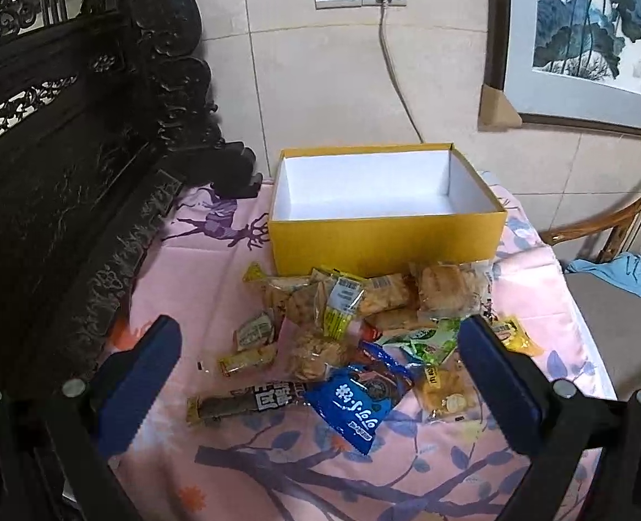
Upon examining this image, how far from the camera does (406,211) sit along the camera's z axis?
2.016 ft

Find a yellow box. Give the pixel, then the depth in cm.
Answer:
(385,245), 43.9 cm

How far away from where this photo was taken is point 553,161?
693 millimetres

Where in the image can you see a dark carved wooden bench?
[16, 179]

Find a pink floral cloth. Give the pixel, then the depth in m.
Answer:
[346,493], 0.293 m

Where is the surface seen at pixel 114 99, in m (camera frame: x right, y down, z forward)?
(-0.348, -0.258, 0.440)

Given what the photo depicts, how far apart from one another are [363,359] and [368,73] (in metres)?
0.520

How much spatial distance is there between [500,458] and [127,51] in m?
0.817

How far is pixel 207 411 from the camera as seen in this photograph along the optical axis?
0.352m

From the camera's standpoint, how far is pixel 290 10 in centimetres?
49.1

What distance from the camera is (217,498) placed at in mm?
285

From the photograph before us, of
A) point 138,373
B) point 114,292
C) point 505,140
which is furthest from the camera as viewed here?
point 505,140

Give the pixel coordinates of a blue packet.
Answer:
[357, 402]

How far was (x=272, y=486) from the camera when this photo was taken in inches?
11.77

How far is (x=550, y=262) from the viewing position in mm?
457

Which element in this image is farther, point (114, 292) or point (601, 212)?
point (601, 212)

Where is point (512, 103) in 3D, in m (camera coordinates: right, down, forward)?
(0.405, -0.314, 0.566)

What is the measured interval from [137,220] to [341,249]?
0.346 metres

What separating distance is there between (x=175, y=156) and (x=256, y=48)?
272mm

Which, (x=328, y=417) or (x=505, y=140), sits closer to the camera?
(x=328, y=417)

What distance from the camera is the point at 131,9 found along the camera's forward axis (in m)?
0.400

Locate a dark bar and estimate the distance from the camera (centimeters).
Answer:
(245, 402), 35.2 centimeters

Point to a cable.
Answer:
(396,74)
